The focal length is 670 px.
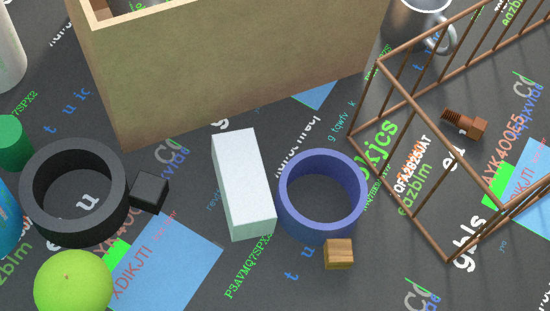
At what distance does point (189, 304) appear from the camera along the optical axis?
0.664m

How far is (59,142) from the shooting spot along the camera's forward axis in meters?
0.677

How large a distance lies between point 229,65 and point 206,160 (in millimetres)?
121

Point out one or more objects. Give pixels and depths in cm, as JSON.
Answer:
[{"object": "cube", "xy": [148, 192], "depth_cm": 68.0}, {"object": "mug", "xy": [416, 23], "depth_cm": 77.2}]

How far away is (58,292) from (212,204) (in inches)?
7.34

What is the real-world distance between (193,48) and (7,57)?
22.7 cm

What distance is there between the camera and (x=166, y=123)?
712mm

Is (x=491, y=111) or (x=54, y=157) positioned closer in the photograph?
(x=54, y=157)

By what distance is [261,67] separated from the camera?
696 mm

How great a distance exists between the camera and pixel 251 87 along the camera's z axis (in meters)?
0.723

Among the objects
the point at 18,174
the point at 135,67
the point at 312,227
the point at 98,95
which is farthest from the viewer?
the point at 98,95

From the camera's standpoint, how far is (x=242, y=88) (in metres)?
0.718

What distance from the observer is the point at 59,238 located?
65.3 centimetres

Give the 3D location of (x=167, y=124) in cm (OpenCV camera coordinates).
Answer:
(-11.4, -3.3, 71.6)

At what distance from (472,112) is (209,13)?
1.206 feet

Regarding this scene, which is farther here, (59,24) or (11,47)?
(59,24)

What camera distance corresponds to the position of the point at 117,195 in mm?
657

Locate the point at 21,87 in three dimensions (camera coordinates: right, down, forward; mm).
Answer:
(-286, -77, 756)
